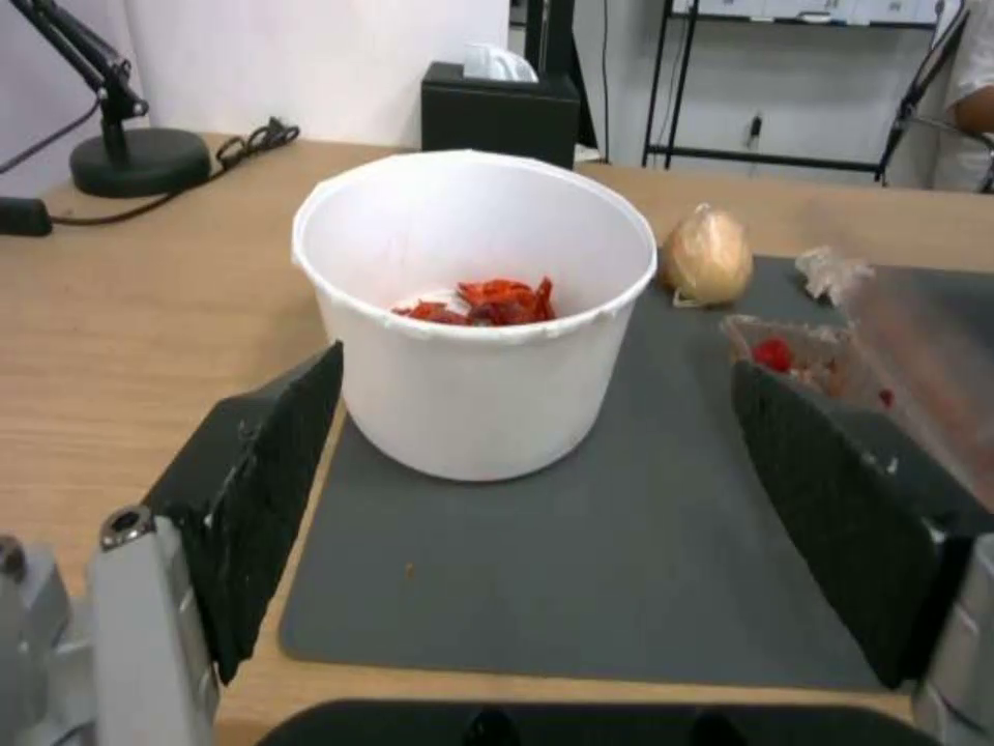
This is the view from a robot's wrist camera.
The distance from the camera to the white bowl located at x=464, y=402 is 25.5 centimeters.
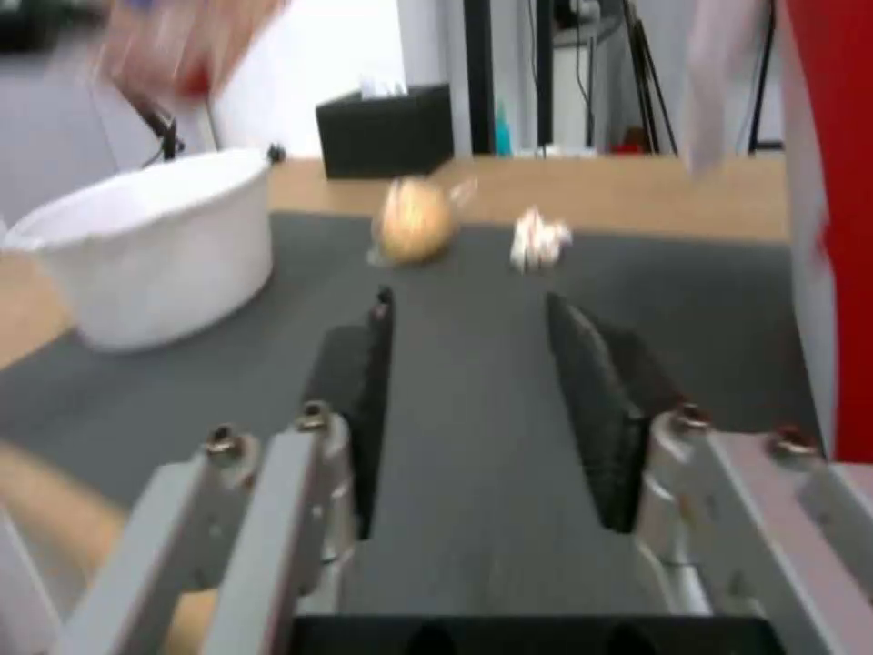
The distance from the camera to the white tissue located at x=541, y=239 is 42.8 centimeters.
